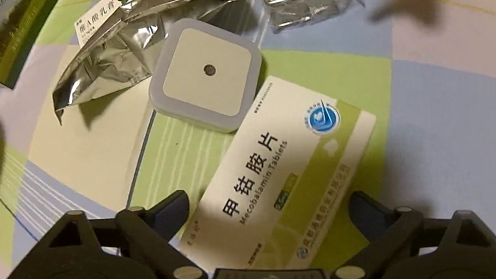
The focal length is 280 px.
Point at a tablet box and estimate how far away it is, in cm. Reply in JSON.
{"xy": [285, 176], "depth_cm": 14.3}
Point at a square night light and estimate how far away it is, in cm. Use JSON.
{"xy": [208, 71], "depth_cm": 16.0}
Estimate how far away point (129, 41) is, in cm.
17.3
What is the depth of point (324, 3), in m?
0.183
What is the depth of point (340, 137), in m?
0.144
